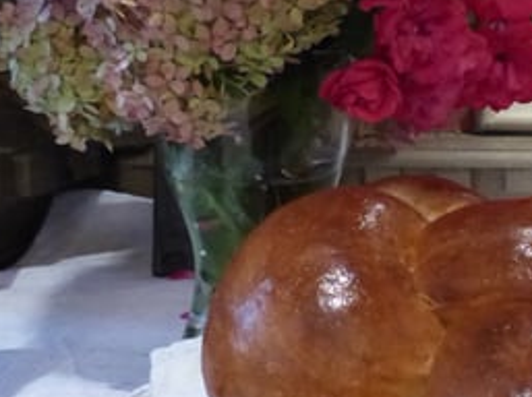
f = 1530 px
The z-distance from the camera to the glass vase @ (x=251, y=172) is 0.753 m.
